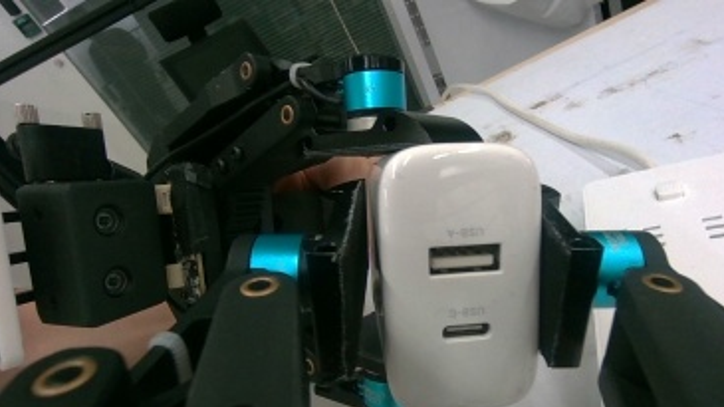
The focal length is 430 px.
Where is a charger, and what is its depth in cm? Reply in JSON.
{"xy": [453, 193], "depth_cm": 8.8}
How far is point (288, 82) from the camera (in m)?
0.121
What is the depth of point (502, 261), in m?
0.091
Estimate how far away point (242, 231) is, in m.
0.153
